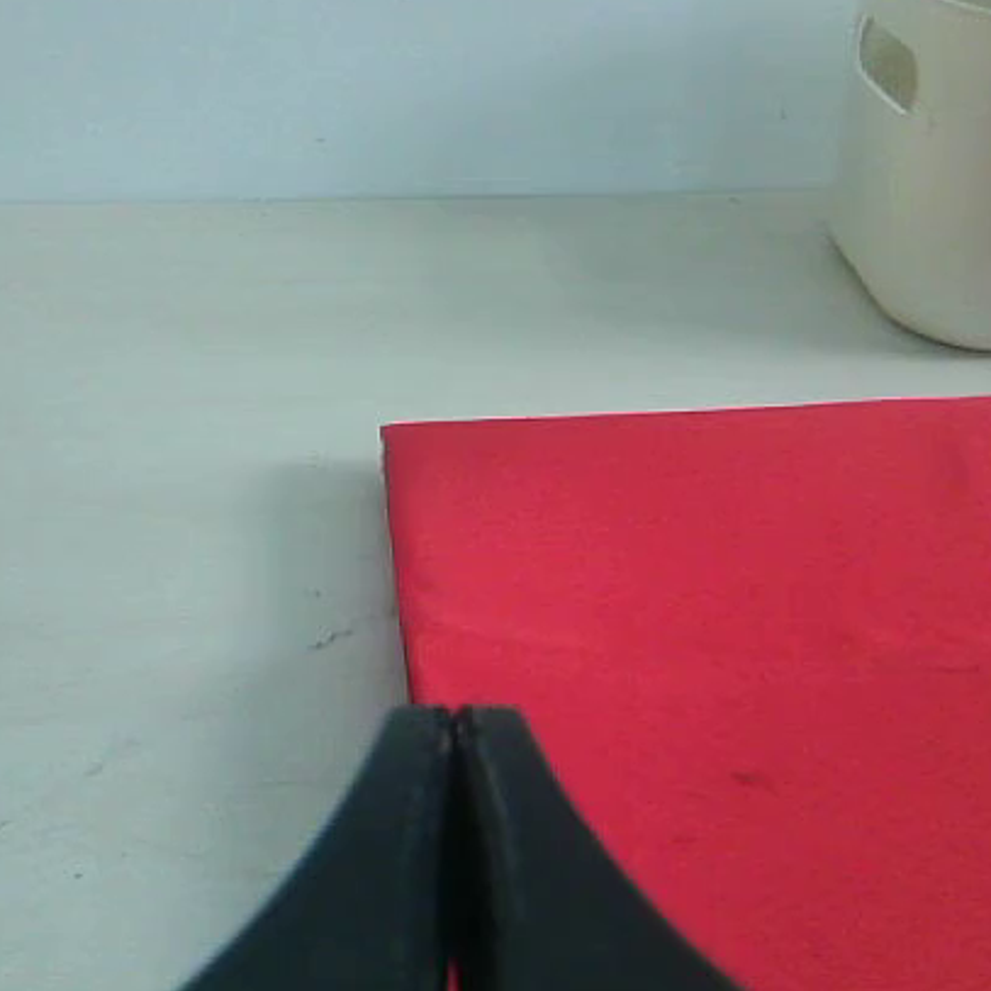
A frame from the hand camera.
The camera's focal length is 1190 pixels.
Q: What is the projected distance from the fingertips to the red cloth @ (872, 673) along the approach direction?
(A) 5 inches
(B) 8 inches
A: B
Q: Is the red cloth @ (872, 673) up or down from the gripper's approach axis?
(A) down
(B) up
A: A
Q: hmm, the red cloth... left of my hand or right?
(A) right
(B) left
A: A
